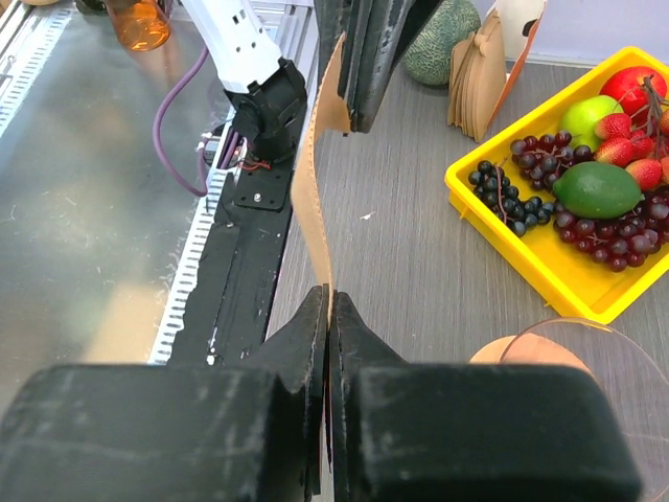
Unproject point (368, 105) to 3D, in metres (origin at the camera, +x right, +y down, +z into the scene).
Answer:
(0.011, -0.048, 0.136)

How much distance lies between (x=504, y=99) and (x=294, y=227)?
36.2cm

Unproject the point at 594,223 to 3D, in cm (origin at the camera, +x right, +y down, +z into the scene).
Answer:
(30.9, -3.3, 48.5)

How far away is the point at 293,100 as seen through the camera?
19.21 inches

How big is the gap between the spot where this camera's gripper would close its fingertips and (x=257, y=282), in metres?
0.376

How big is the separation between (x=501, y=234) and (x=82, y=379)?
0.486 m

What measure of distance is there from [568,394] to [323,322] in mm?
79

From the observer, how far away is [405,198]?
55.9 cm

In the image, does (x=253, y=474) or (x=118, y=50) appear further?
(x=118, y=50)

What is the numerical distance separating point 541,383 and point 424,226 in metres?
0.518

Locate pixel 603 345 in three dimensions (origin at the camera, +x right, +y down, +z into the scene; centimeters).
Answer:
(18.0, 6.4, 27.3)

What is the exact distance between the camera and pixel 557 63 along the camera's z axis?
652mm

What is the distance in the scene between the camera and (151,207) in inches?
22.02

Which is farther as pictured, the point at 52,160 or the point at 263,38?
the point at 52,160

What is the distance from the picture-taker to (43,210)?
562mm

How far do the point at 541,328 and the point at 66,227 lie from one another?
1.910ft

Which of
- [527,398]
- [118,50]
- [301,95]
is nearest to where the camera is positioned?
[527,398]

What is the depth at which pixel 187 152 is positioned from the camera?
0.596 meters

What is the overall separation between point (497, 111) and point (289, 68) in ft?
1.038

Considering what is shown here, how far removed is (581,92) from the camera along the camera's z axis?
1.845ft

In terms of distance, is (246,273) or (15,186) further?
(15,186)

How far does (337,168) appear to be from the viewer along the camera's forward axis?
0.581 meters

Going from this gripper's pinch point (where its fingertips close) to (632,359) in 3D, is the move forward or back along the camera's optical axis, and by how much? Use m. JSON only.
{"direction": "forward", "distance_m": 0.121}

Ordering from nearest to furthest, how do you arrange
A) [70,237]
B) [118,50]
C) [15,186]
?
[70,237], [15,186], [118,50]

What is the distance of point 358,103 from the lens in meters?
0.136

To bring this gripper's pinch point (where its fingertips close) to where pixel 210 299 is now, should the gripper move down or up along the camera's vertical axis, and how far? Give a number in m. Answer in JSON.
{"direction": "down", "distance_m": 0.042}

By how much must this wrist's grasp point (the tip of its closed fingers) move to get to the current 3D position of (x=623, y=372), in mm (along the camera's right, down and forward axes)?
(199, 65, 127)
